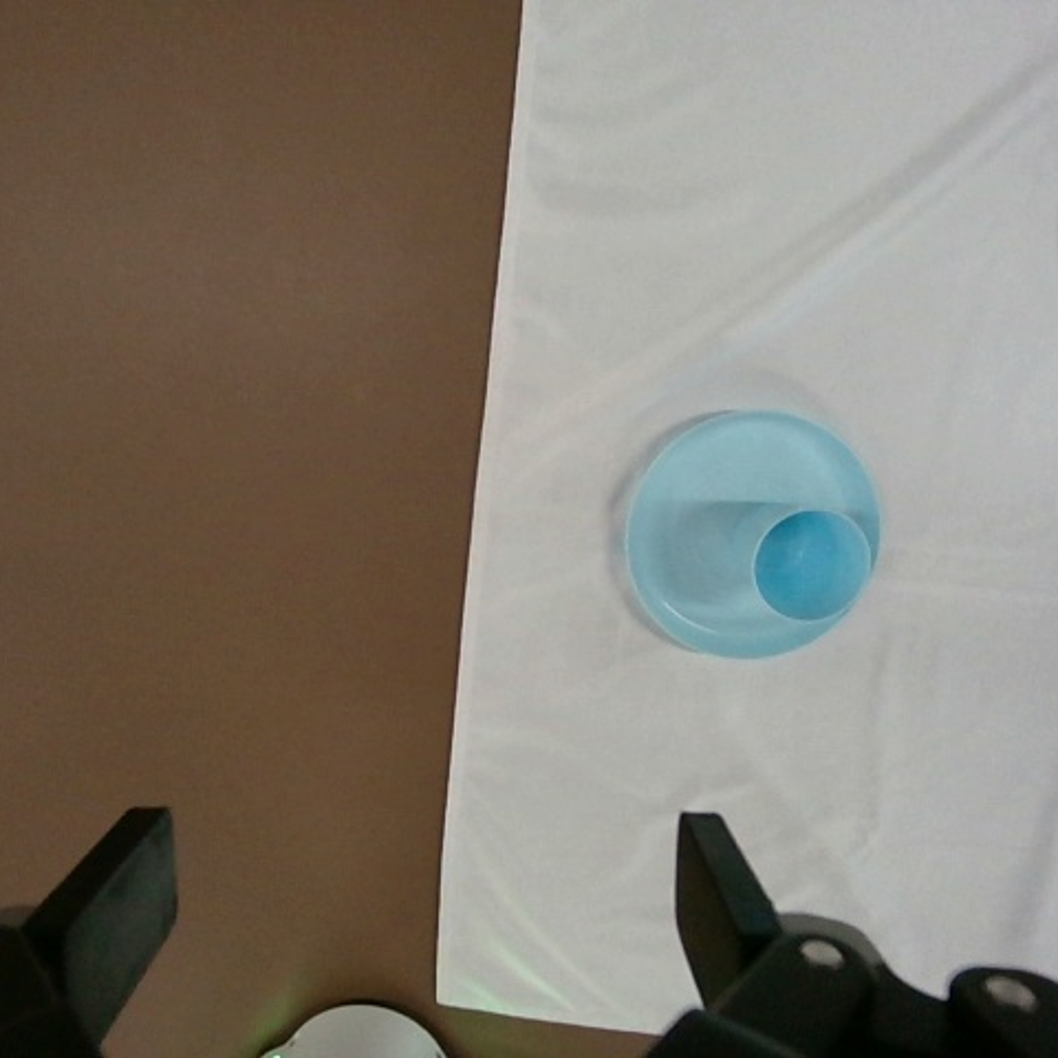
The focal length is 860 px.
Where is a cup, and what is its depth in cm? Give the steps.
Position in the image: (796, 560)
Opposite edges: (670, 548), (870, 571)
Size in pixels = sqrt((870 - 670)^2 + (571 - 548)^2) = 201 px
True size ≈ 13.8 cm
Distance = focal length * true size / size in pixels = 860 * 13.8 / 201 = 59.0 cm
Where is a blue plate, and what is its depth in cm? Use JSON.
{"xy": [739, 457], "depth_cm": 62.4}
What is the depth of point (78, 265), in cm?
61.3
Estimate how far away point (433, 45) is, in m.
0.58
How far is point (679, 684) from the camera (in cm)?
66.3
